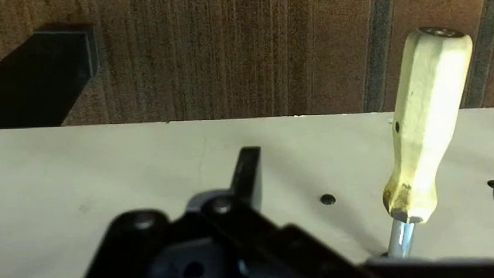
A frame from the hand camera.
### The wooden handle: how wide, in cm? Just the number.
3.4

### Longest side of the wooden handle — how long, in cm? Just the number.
11.6

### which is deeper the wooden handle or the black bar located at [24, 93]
black bar

